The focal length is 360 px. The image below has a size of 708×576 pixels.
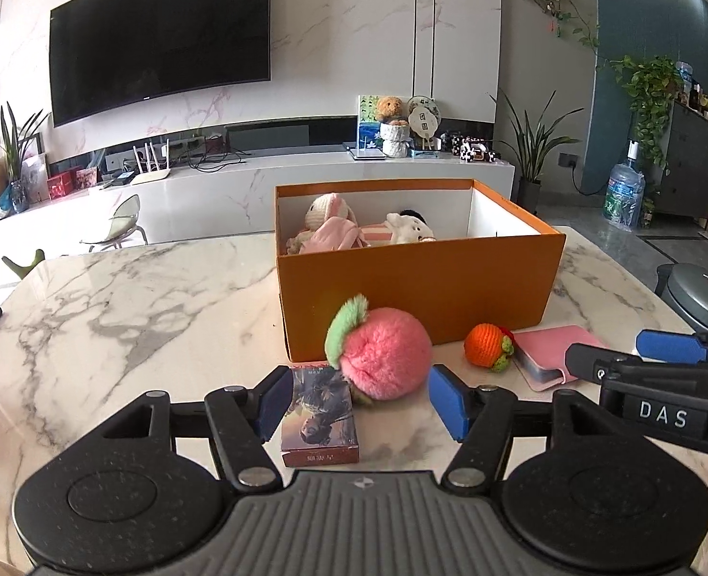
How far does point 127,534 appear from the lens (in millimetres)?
40

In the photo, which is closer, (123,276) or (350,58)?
(123,276)

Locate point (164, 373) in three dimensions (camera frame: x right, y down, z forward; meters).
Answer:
(-0.191, 0.085, 0.316)

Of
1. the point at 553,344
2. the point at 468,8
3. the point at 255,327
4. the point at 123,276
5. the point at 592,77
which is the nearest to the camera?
the point at 553,344

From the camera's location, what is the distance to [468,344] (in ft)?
1.056

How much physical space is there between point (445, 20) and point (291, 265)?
5.854 ft

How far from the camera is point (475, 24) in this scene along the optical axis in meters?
1.391

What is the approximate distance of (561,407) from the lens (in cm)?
8.0

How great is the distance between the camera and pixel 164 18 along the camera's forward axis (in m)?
1.080

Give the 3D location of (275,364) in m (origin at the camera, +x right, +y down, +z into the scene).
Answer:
(-0.076, 0.074, 0.336)

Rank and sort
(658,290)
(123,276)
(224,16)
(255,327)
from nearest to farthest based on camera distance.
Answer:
1. (255,327)
2. (123,276)
3. (658,290)
4. (224,16)

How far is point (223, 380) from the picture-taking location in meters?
0.313

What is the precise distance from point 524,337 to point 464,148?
1.560 metres

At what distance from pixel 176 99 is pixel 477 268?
171.1 cm

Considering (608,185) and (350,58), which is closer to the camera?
(350,58)

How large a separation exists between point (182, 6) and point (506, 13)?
1.642 m

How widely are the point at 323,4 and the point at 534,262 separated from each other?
64.51 inches

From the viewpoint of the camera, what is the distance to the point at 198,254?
536 mm

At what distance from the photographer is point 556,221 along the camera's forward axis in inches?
70.11

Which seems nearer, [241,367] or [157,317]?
[241,367]

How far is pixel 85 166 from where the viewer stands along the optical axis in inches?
57.36

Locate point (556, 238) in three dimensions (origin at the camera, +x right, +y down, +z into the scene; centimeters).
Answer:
(20.7, -5.0, 32.1)

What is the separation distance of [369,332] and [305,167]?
1.328m
